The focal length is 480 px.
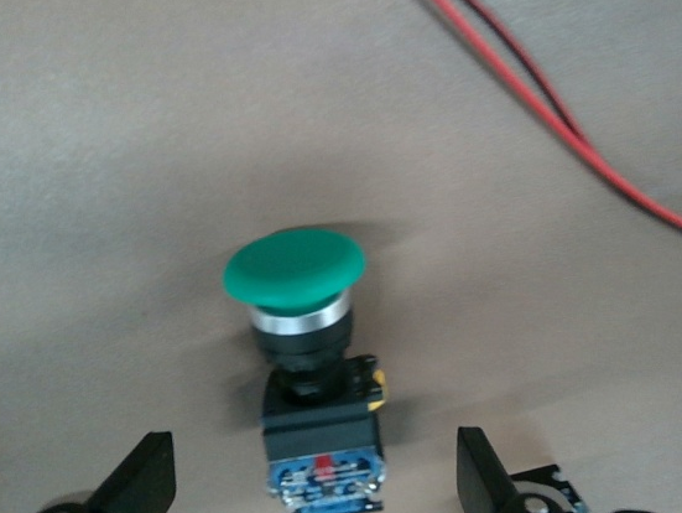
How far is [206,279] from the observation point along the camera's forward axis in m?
0.152

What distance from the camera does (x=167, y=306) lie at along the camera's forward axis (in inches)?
6.06

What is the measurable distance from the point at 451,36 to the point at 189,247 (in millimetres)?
98

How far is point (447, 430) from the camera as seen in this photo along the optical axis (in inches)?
6.84

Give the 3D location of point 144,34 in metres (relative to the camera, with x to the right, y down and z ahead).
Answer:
(-0.053, -0.060, 0.129)

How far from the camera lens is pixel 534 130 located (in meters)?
0.141

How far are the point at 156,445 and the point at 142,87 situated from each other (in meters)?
0.102

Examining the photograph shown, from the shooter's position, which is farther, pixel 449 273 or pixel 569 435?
pixel 569 435

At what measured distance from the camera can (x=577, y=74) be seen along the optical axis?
0.137m

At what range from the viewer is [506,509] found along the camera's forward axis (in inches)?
4.06

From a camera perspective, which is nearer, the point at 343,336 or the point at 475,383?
the point at 343,336

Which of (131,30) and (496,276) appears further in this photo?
(496,276)

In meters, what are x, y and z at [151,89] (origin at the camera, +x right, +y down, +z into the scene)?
(-0.053, -0.046, 0.134)

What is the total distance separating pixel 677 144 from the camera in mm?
145

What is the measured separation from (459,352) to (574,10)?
0.109 m

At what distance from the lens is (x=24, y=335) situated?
0.154 meters

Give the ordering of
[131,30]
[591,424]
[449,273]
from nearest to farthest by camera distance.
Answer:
[131,30]
[449,273]
[591,424]

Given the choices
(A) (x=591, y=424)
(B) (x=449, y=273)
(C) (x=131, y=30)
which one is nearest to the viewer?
(C) (x=131, y=30)

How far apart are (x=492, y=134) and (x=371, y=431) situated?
95 mm

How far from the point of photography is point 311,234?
14.5 centimetres

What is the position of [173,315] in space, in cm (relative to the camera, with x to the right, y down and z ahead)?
(-5.4, 1.9, 15.5)

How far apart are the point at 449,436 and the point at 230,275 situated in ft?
0.339

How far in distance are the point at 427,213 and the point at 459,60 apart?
4.5 cm
